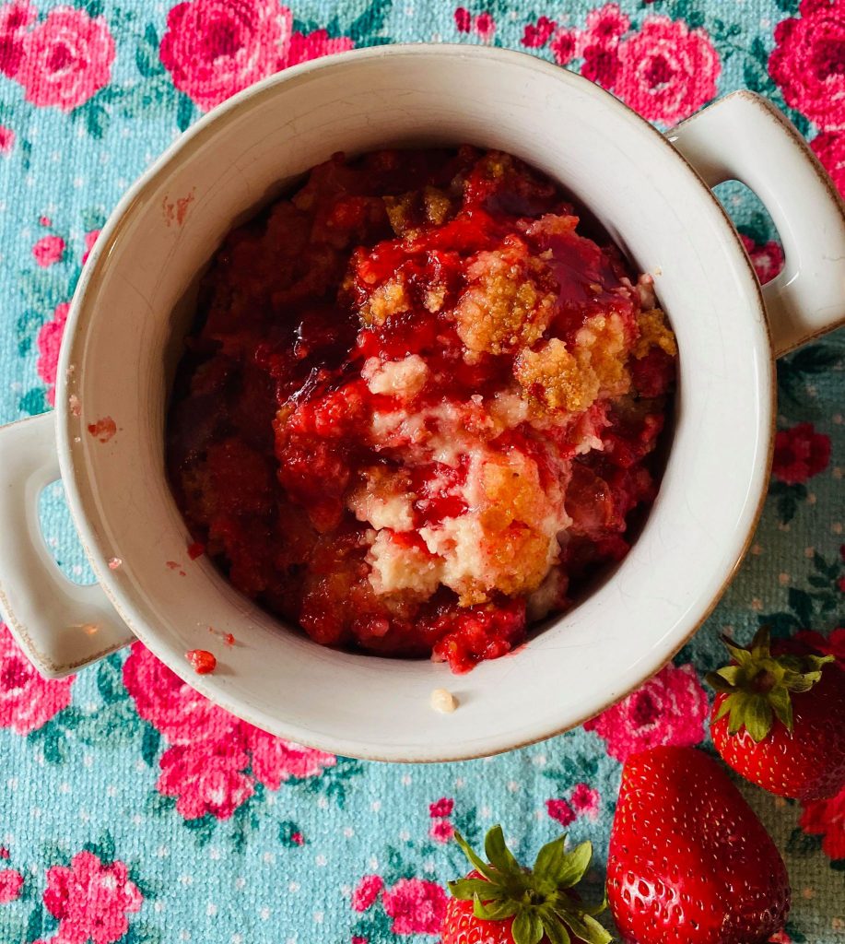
**Question:** Camera-to-bowl rim at pixel x=84, y=315 range? (Unit: cm) Use a full sentence.
**Answer:** Measured from the camera, the bowl rim at pixel x=84, y=315 is 24.4 cm away.

**Question:** Please tell me the depth of the strawberry dump cake at pixel x=420, y=403 as seen from the camera. (Unit: cm) Use a full sentence.
**Answer:** The range from the camera to the strawberry dump cake at pixel x=420, y=403 is 25.0 cm.

**Question:** Estimate, in the real 3D scene, the distance from the strawberry dump cake at pixel x=420, y=403 to the bowl rim at pixel x=84, y=315. (Unit: cm) Use a full sentence.
**Answer:** From the strawberry dump cake at pixel x=420, y=403 to the bowl rim at pixel x=84, y=315 it is 5.8 cm.

**Question:** If I'm looking through this camera, how far away is the strawberry green calyx at pixel x=762, y=685? (Unit: cm) Use a full sentence.
**Answer:** The depth of the strawberry green calyx at pixel x=762, y=685 is 28.6 cm.

**Question:** Looking at this photo, what's the depth of the point at x=323, y=373? (Unit: cm) Use a full sentence.
**Answer:** The photo places the point at x=323, y=373 at a depth of 25.7 cm.

**Question:** What's the depth to the point at x=2, y=269? (Unit: cm) Use a full sentence.
**Answer:** Along the camera's viewing axis, the point at x=2, y=269 is 30.4 cm out.

**Question:** What distance separates the point at x=8, y=343 from the camera? (Unit: cm) Use a full sentence.
**Answer:** In camera coordinates, the point at x=8, y=343 has a depth of 30.4 cm.

